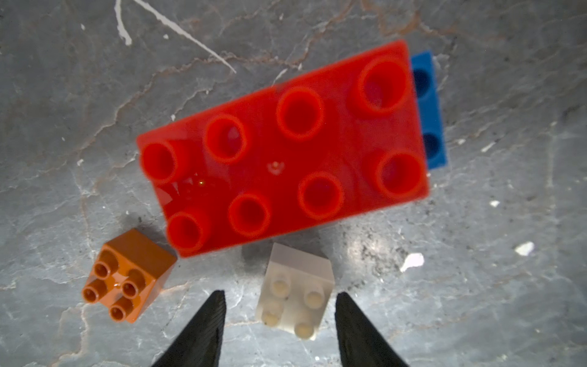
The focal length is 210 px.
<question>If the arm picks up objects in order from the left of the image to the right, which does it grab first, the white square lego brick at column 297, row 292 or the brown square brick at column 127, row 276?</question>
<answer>the brown square brick</answer>
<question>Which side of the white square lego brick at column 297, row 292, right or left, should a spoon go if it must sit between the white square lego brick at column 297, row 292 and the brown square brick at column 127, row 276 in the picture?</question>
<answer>left</answer>
